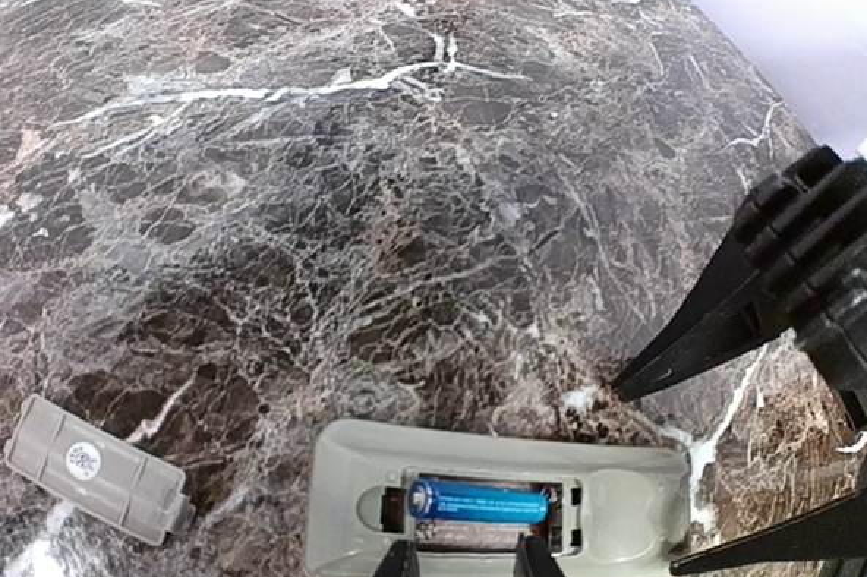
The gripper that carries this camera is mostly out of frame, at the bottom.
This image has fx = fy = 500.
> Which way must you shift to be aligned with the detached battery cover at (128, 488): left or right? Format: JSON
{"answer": "left"}
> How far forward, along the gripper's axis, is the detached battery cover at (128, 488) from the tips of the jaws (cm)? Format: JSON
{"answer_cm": 1.7}
